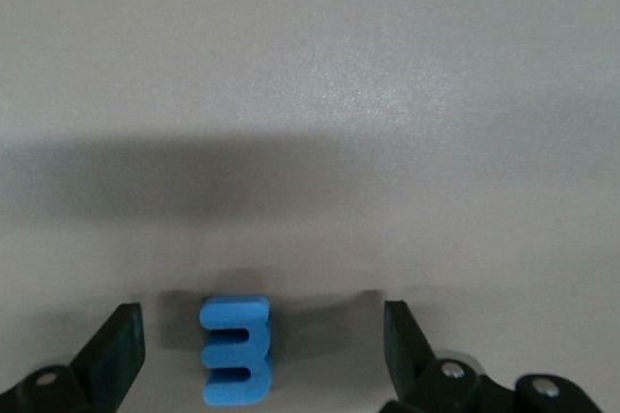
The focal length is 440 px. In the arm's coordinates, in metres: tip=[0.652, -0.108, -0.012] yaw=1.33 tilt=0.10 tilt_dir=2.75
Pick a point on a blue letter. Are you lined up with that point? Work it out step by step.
Blue letter: pixel (235, 350)
Where the gripper would land: (263, 312)
Error right in the picture ≈ -0.009 m
Error up in the picture ≈ -0.007 m
Picture right, in the arm's axes = (cos(yaw), sin(yaw)) = (cos(1.33), sin(1.33)) = (0.238, 0.971)
Picture up, in the arm's axes = (-sin(yaw), cos(yaw)) = (-0.971, 0.238)
Move = error right * picture right + error up * picture up = -0.009 * (0.238, 0.971) + (-0.007) * (-0.971, 0.238) = (0.005, -0.010) m
New position = tip + move = (0.652, -0.108) + (0.005, -0.010) = (0.657, -0.118) m
Distance to move = sqrt(0.005^2 + (-0.010)^2) = 0.011 m
Lined up (within 0.02 m)? 0.011 < 0.02, so yes
